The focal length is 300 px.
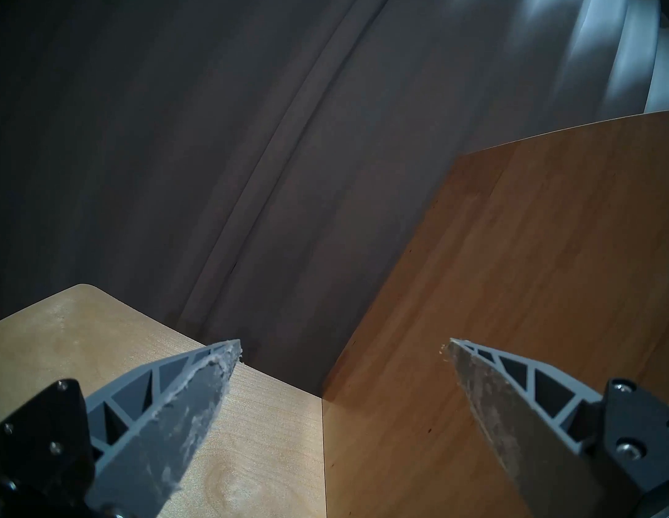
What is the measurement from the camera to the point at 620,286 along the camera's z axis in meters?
0.117

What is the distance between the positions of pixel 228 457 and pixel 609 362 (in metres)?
0.298

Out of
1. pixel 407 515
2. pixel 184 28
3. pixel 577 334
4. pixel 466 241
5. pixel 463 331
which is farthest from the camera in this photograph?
pixel 184 28

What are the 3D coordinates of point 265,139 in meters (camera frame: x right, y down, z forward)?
(-0.208, -0.357, 0.885)

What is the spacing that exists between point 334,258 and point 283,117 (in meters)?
0.456

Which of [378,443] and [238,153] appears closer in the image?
[378,443]

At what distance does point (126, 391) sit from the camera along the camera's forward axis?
0.226ft

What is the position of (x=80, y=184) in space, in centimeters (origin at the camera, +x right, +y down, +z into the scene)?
(-81.3, -23.8, 86.0)

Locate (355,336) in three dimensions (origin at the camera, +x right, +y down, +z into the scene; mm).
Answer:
(30, 112, 429)

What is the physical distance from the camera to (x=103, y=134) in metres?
0.840

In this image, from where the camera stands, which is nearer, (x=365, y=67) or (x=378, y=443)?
(x=378, y=443)

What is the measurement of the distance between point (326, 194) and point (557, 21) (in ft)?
3.786

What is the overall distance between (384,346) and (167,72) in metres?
0.998

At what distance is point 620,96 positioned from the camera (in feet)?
3.156

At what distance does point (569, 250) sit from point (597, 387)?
0.271 ft

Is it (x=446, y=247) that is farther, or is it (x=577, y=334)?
(x=446, y=247)

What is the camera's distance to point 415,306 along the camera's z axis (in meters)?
0.308

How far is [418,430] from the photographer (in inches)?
7.96

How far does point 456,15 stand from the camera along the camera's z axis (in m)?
0.874

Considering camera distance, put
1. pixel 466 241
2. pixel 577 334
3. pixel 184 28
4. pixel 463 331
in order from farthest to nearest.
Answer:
1. pixel 184 28
2. pixel 466 241
3. pixel 463 331
4. pixel 577 334

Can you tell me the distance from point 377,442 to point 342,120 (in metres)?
0.880

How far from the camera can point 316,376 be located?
3.352 feet

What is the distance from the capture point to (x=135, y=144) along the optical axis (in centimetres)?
85.5
